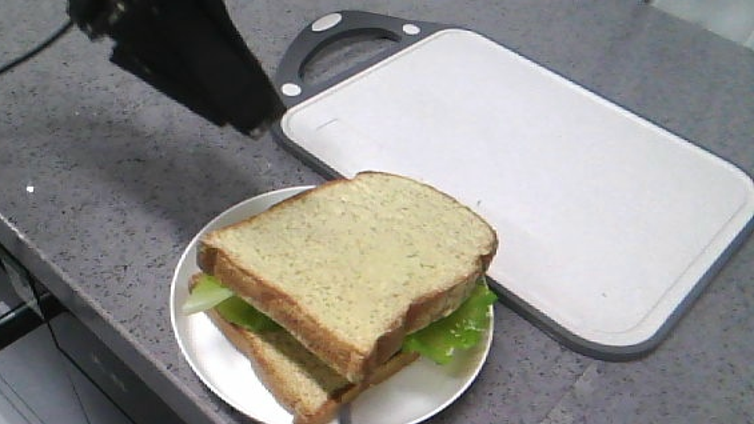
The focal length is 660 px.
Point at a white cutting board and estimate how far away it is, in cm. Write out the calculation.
Position in the image: (613, 212)
Edges: (328, 87), (704, 282)
Apparent span = √((704 − 328)² + (282 − 87)²) = 424 px
Real span ≈ 30.8 cm
Distance = focal length × real span ÷ apparent span = 660 × 30.8 ÷ 424 = 47.9 cm
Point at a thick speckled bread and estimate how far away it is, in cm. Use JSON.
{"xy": [360, 259], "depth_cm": 33.0}
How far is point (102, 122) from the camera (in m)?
0.490
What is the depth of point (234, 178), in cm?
46.4
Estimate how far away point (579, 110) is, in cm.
53.7
